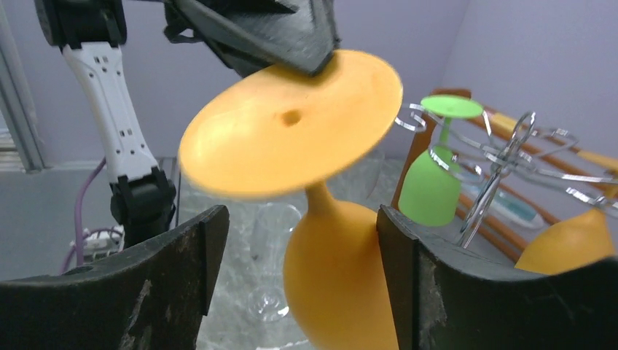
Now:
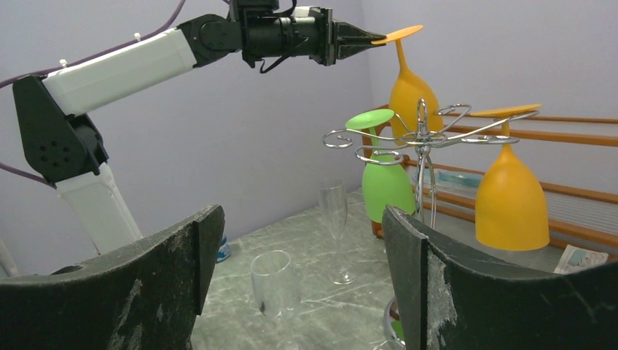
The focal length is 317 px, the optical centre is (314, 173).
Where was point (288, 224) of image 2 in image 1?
hidden
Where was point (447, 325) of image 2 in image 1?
on the gripper
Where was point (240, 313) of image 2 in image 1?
[231, 242]
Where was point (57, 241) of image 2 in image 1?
[78, 101]
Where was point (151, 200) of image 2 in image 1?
[180, 94]
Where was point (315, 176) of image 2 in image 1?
hidden
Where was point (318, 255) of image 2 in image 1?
hidden
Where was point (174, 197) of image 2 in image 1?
[204, 99]
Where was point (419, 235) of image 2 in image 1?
on the gripper
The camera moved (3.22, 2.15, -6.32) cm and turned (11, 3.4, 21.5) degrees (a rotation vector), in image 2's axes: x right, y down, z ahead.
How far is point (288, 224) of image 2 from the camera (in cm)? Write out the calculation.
Match in image 1: hidden, so can't triangulate
Depth by eye ≈ 90.7 cm
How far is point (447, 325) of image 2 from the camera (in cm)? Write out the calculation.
Match in image 1: it moves with the camera, so can't triangulate
Depth by eye ≈ 7.6 cm
